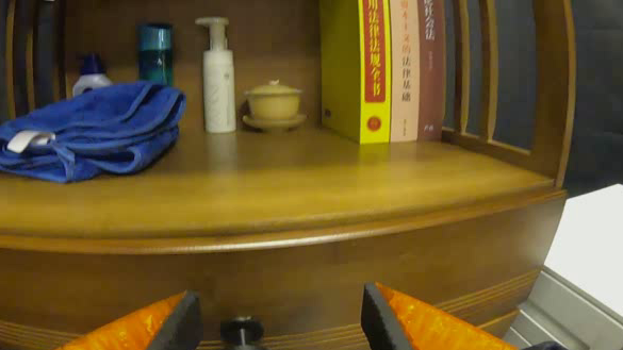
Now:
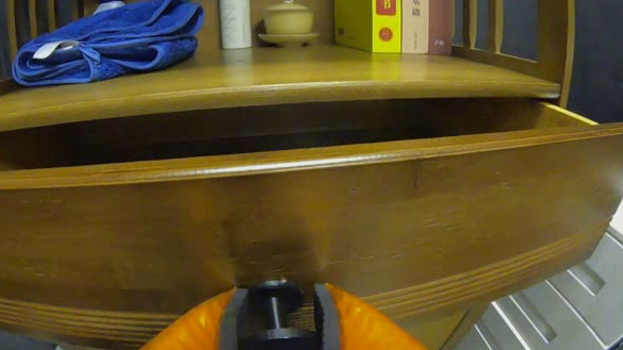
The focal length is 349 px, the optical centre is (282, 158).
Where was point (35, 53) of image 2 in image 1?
[10, 143]
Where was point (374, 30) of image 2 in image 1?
[362, 119]
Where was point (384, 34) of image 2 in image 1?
[373, 124]
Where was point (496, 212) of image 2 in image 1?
out of view
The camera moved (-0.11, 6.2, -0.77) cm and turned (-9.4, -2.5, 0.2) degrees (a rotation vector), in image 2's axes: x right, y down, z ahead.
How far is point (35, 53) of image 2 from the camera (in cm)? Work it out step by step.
Same point in image 1: (10, 143)
Lens distortion: too large to triangulate
Depth by eye ≈ 27.0 cm
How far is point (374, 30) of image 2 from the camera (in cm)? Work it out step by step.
Same point in image 1: (362, 119)
Lens distortion: too large to triangulate
Depth by eye ≈ 39.8 cm
